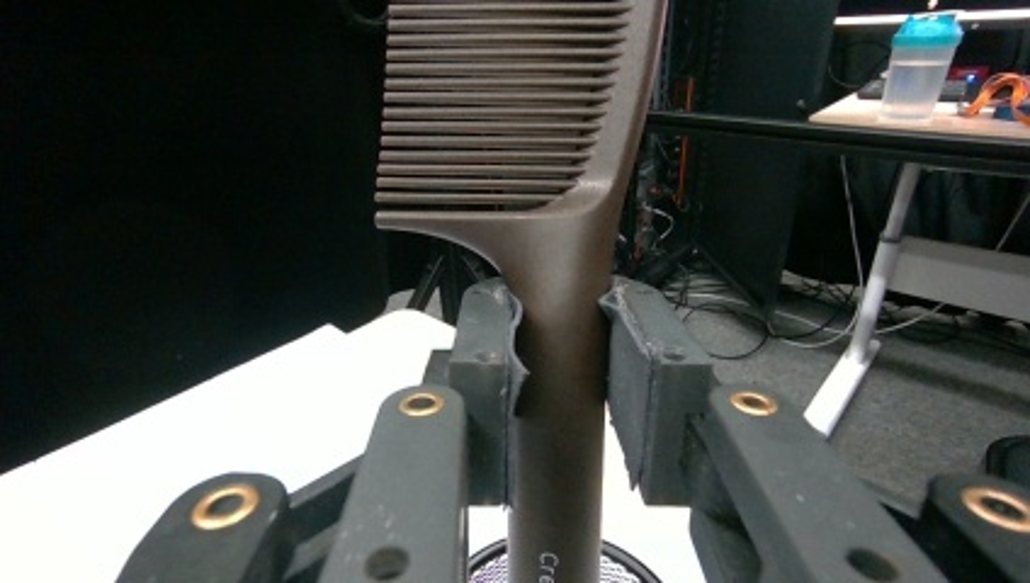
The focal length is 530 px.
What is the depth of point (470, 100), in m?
0.092
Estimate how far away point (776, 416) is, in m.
0.066
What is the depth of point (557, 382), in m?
0.094
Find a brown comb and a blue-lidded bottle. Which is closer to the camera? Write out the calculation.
Brown comb: at (552, 207), depth ≈ 9.3 cm
Blue-lidded bottle: at (917, 64), depth ≈ 84.9 cm
Depths: 9.3 < 84.9
Closer: brown comb
